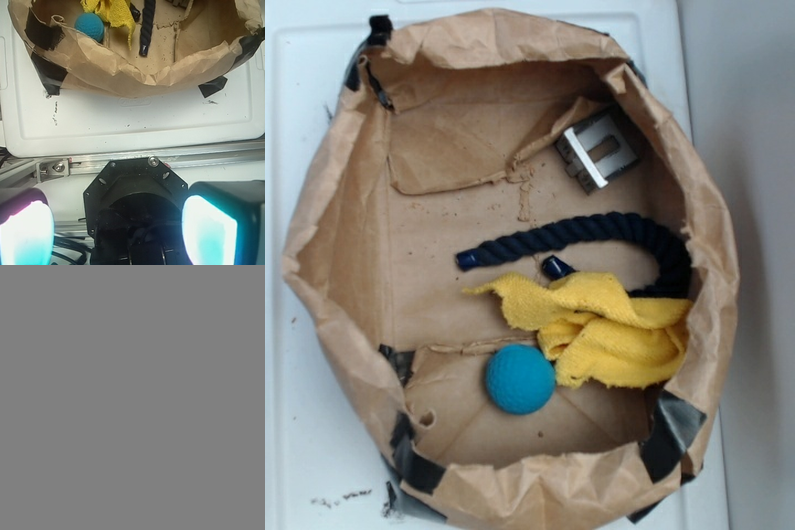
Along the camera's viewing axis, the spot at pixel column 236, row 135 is 0.285 m out.
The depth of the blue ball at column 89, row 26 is 0.231 m.
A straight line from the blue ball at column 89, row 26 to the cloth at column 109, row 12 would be 0.035 m long.
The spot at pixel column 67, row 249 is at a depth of 0.254 m.
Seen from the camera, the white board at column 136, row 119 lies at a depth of 0.276 m.
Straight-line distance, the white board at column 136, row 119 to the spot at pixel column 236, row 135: 0.154 m.
